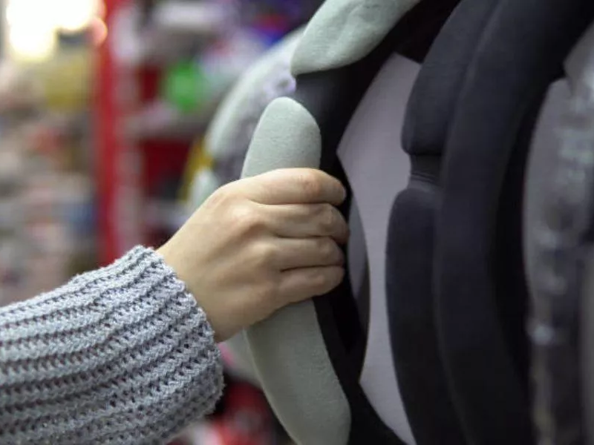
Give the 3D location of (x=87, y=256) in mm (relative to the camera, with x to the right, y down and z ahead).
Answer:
(-788, 130, 3087)

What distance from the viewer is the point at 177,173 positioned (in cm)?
252

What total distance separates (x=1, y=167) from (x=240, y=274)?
10.9ft

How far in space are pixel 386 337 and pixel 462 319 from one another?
16cm

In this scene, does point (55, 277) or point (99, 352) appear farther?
point (55, 277)

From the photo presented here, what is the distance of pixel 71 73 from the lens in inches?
131

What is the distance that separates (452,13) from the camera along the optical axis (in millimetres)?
540

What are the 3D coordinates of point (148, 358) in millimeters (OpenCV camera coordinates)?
(-104, 95, 572)

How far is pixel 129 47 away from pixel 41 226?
104 cm

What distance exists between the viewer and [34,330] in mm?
547

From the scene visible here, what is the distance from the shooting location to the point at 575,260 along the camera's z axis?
1.21 ft

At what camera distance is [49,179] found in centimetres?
332

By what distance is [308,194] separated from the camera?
0.59 meters

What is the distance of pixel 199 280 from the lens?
60 centimetres

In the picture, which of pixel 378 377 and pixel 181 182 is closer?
pixel 378 377

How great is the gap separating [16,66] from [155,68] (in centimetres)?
148

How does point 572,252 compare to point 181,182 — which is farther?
point 181,182

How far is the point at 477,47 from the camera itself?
1.63 ft

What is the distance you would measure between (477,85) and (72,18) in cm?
368

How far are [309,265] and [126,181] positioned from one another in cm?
202

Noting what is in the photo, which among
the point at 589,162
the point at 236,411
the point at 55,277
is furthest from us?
the point at 55,277

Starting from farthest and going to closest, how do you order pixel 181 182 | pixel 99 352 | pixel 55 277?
pixel 55 277 → pixel 181 182 → pixel 99 352

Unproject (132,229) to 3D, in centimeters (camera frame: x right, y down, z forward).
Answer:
(-49, 2, 245)
